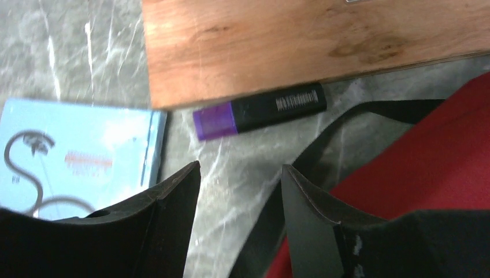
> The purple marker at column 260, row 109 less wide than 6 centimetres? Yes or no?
yes
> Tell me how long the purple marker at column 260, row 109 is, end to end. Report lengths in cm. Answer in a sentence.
At full length, the purple marker at column 260, row 109 measures close to 10.6 centimetres.
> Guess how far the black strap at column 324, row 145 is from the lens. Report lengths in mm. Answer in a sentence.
The black strap at column 324, row 145 is at a depth of 201 millimetres.
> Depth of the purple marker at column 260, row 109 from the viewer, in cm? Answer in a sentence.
Relative to the camera, the purple marker at column 260, row 109 sits at a depth of 19.7 centimetres.
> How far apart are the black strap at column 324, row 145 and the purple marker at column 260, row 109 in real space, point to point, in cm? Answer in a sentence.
distance from the black strap at column 324, row 145 to the purple marker at column 260, row 109 is roughly 5.9 centimetres
